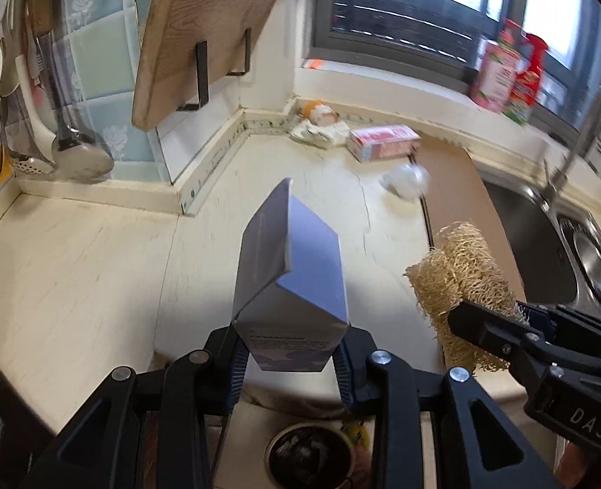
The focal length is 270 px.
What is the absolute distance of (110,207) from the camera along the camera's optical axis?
39.1 cm

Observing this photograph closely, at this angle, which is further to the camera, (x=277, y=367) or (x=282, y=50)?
(x=282, y=50)

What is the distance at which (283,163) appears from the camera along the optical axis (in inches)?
18.91

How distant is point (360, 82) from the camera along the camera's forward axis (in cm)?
57.9

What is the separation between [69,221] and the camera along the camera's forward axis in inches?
14.51

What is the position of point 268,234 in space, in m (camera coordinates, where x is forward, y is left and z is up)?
(0.088, 0.010, 0.003)

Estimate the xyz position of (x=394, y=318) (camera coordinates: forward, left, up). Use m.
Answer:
(0.308, -0.116, -0.091)

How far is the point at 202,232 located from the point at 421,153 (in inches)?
19.24

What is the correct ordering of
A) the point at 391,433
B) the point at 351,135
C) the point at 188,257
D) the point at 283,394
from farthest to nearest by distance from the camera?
the point at 351,135, the point at 188,257, the point at 283,394, the point at 391,433

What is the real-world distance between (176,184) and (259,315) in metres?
0.36

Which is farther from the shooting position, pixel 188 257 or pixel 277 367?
pixel 188 257

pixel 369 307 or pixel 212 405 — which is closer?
pixel 212 405

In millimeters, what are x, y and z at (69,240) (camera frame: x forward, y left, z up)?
(345, 409, 4)

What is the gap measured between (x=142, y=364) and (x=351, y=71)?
0.75 meters

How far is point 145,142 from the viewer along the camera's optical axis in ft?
1.01

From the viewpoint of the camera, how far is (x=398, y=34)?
0.58m

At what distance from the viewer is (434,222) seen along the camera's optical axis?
0.40m

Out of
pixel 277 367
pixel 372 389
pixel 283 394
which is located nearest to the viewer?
pixel 372 389

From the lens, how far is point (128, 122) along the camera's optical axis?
0.928ft

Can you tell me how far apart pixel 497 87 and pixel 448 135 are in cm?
24.6

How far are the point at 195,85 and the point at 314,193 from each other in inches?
9.80

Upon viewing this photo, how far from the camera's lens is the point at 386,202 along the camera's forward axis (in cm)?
43.3

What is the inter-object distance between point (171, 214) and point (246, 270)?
35.8 cm
